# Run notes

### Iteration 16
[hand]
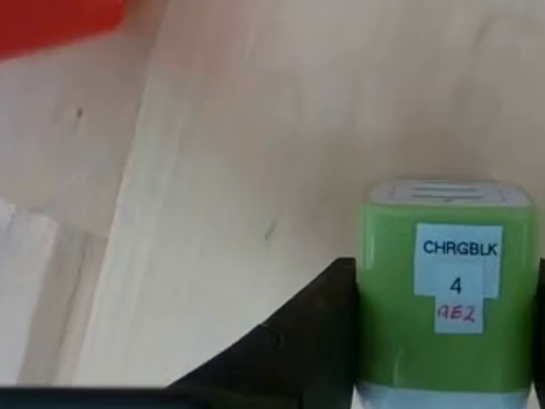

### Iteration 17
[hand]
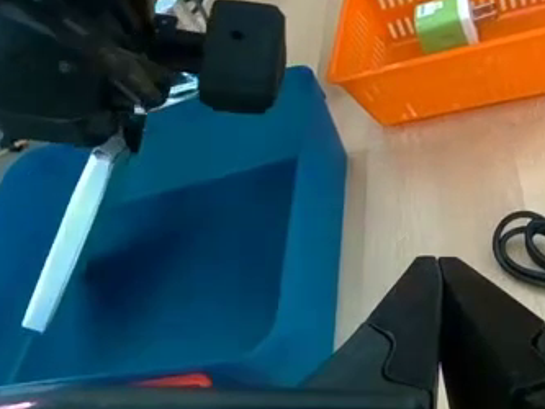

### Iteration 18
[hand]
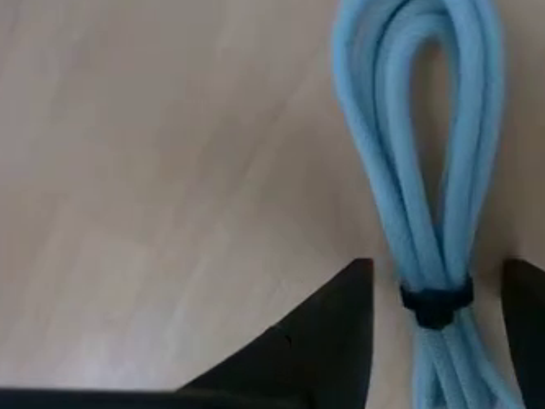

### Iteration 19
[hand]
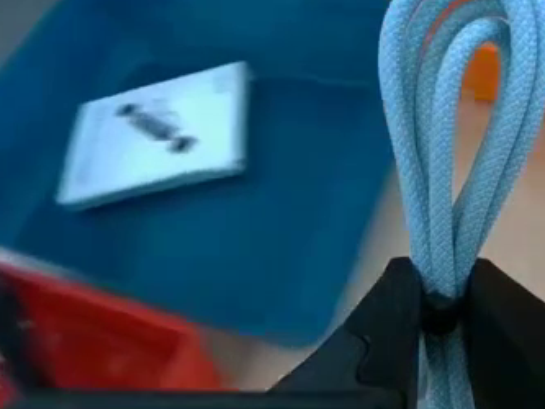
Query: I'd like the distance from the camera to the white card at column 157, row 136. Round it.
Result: Roughly 36cm.
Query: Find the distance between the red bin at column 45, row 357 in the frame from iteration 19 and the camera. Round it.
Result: Roughly 30cm.
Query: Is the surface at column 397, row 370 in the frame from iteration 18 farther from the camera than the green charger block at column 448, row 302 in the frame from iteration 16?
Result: Yes.
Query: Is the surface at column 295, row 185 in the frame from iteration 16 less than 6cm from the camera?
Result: No.
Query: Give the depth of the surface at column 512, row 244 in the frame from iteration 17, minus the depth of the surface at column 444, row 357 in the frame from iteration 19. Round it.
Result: 16cm.
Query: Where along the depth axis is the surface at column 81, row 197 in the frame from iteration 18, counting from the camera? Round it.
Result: Roughly 13cm.
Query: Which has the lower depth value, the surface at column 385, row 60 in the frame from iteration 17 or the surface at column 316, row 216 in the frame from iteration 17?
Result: The surface at column 316, row 216 in the frame from iteration 17.
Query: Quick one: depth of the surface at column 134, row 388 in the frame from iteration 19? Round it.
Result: Roughly 29cm.
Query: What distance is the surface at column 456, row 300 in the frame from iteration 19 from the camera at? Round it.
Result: Roughly 9cm.
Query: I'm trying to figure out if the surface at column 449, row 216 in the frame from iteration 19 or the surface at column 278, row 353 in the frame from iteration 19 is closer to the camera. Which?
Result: The surface at column 449, row 216 in the frame from iteration 19.
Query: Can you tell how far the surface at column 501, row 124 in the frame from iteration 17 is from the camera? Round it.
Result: Roughly 31cm.
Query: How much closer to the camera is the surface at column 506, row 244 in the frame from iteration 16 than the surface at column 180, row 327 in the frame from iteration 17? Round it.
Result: 26cm.
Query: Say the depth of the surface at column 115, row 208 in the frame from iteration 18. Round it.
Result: Roughly 13cm.
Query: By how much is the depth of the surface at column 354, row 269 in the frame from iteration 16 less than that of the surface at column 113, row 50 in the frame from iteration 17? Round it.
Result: 15cm.
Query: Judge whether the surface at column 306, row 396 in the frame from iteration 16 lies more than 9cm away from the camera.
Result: No.
